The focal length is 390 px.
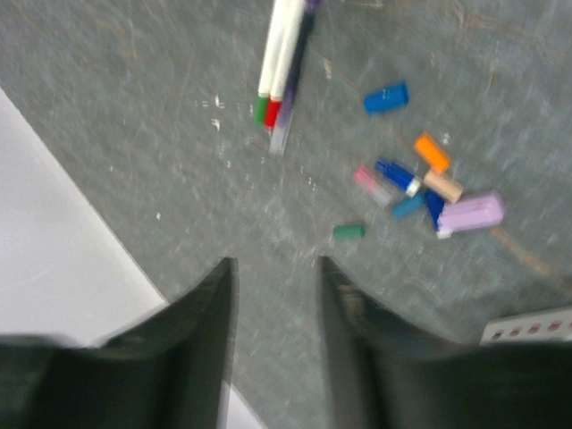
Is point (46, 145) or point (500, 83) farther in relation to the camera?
point (46, 145)

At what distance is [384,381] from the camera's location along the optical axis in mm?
54

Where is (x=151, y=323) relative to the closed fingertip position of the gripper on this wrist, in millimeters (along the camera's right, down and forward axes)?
(-26, 5, -64)

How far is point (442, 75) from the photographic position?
0.274 metres

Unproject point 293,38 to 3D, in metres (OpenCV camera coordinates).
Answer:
(0.006, -0.140, 0.308)

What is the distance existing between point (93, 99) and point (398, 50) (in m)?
0.397

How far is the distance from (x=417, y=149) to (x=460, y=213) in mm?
60

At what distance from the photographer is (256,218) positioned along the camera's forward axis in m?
0.445

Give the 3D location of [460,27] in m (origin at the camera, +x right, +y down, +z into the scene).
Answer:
(0.115, -0.124, 0.255)

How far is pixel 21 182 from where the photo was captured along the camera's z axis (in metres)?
0.612

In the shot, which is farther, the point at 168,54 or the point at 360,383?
the point at 168,54

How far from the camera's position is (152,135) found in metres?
0.470

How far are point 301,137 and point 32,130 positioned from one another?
0.509 m

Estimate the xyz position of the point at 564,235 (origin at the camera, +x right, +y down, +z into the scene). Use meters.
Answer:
(0.204, 0.015, 0.283)

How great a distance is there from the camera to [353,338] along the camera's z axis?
0.249 feet

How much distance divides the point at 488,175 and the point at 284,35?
0.632 feet

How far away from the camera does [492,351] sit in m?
0.035

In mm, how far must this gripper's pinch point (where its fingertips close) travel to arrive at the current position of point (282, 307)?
363

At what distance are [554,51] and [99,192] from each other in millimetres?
592

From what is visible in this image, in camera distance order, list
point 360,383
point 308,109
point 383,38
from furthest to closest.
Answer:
point 308,109 > point 383,38 > point 360,383

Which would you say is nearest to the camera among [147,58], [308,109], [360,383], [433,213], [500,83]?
[360,383]

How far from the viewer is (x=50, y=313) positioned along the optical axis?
577 mm

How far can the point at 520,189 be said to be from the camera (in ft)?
0.932

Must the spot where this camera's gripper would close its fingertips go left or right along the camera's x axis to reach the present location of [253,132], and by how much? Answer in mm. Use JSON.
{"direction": "left", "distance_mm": 29}

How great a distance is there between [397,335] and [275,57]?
0.295 meters

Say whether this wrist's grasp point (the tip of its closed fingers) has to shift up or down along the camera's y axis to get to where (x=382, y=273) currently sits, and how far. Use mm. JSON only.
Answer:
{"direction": "down", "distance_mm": 40}

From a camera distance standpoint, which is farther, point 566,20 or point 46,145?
point 46,145
